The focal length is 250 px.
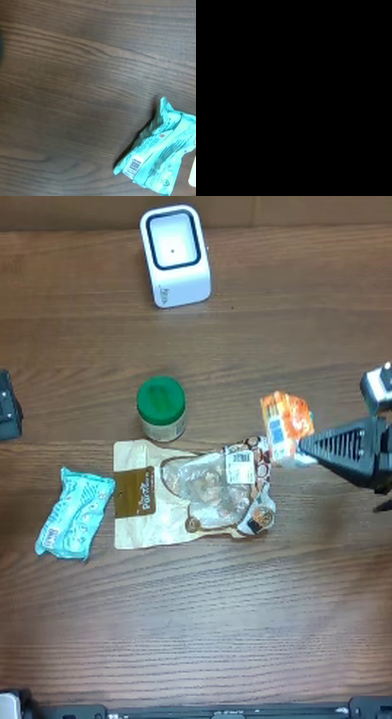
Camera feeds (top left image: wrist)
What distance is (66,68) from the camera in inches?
13.07

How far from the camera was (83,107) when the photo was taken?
0.34 m

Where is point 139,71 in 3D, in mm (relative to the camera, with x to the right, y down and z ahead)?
(55, -35, 328)

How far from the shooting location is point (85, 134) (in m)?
0.34

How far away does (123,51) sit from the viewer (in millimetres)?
326

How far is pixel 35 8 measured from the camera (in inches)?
12.83

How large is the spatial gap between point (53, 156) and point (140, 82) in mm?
155

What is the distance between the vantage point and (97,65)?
0.33m

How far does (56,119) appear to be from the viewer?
0.34 metres

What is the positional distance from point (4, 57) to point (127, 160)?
0.688 ft

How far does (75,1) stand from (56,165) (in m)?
0.22

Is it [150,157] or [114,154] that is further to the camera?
[114,154]

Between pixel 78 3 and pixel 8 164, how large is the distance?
236mm

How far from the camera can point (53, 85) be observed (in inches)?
13.21

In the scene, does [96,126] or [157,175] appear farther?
[96,126]

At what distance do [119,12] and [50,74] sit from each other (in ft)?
0.39

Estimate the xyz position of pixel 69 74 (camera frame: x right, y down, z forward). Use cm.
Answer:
(-3.6, -3.1, 33.3)

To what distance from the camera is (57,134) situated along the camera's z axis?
343mm

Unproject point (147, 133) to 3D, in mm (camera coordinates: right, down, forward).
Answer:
(63, 45, 318)

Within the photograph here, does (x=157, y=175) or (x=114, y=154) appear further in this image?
(x=114, y=154)

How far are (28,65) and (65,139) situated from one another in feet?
0.36
